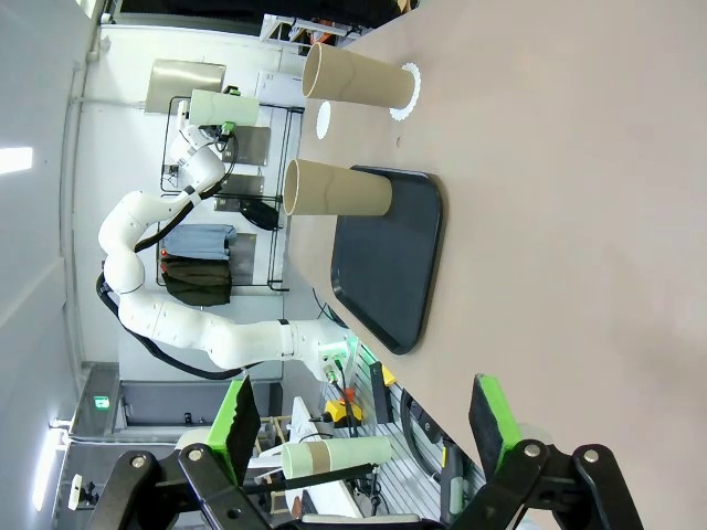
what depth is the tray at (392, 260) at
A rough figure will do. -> approximately 61cm
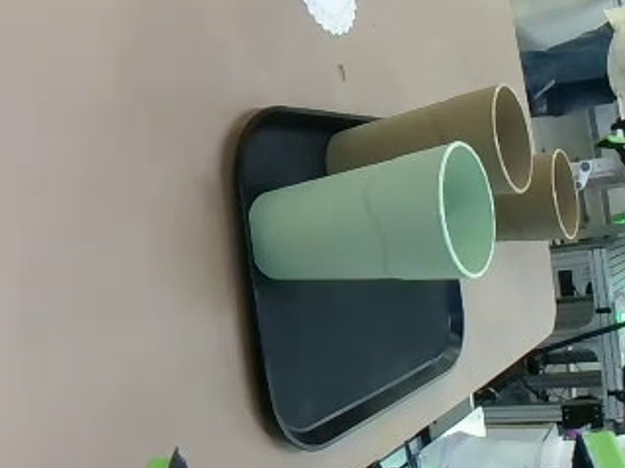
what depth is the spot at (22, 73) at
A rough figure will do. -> approximately 36cm
